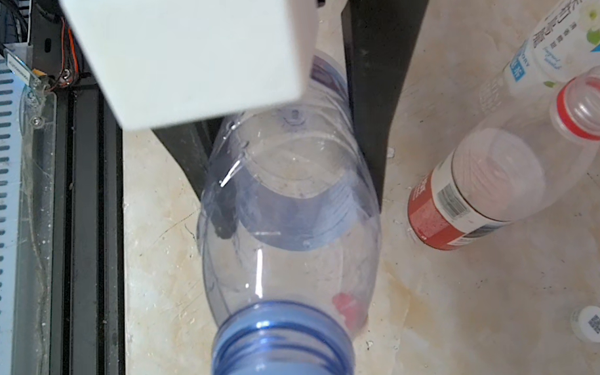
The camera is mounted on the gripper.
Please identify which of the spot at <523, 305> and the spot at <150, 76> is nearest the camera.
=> the spot at <150, 76>
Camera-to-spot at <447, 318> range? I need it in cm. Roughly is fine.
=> 40 cm
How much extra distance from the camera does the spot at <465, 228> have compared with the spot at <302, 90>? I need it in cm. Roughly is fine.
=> 26 cm
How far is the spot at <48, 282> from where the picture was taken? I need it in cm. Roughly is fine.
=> 38 cm
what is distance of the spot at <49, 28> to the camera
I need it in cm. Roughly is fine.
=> 43 cm
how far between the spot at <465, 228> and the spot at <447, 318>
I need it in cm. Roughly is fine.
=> 12 cm
